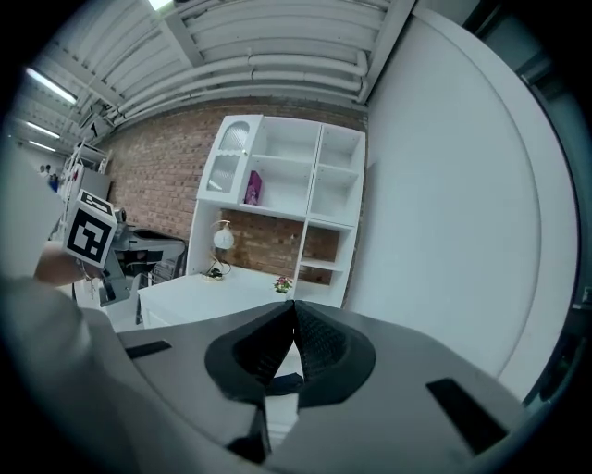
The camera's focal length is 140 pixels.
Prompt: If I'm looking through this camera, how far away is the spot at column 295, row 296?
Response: 84.0 cm

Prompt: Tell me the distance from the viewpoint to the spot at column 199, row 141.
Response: 107.8 cm

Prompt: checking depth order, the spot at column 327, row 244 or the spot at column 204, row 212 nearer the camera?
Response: the spot at column 204, row 212

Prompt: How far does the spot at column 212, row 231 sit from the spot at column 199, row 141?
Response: 99.0 cm

